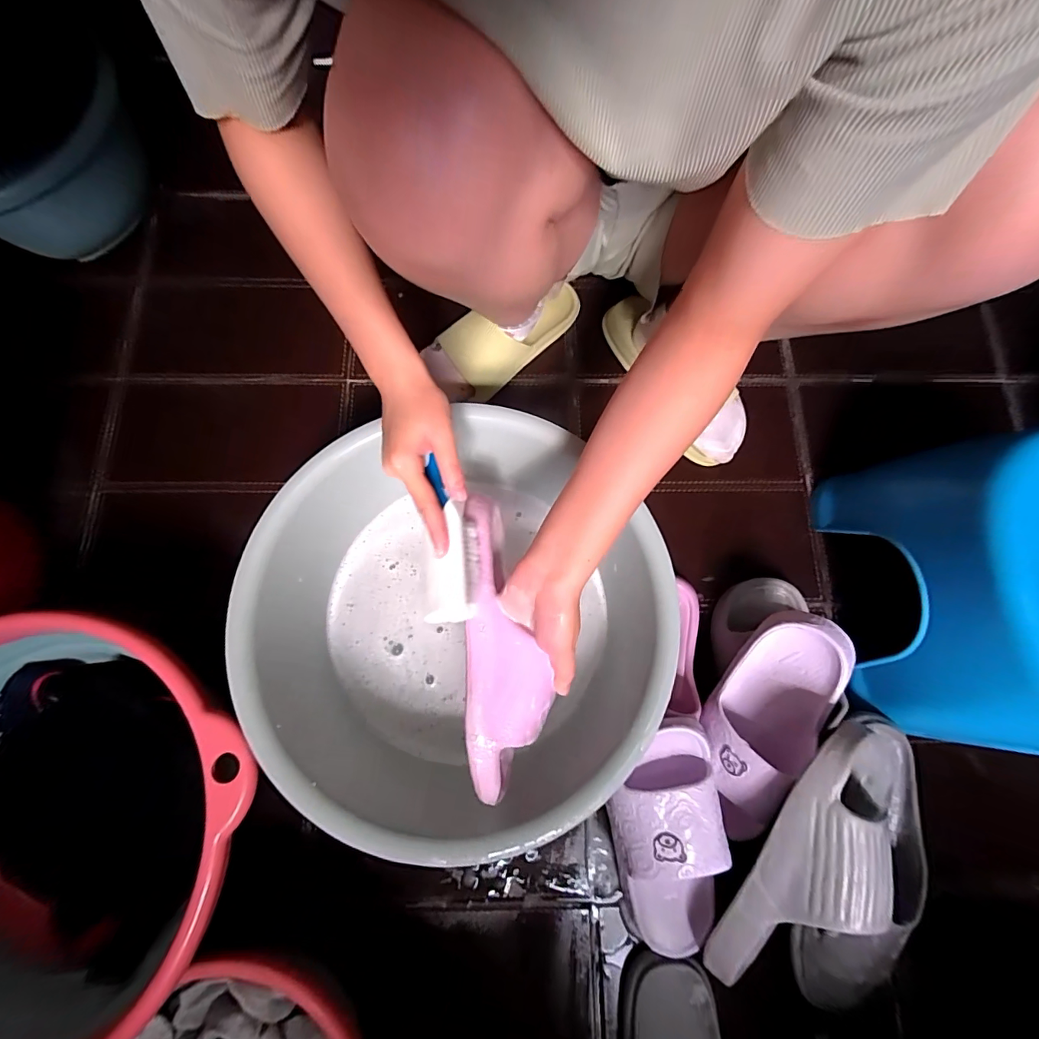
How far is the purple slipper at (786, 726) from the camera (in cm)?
42.7
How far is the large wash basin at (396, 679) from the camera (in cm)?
44.6
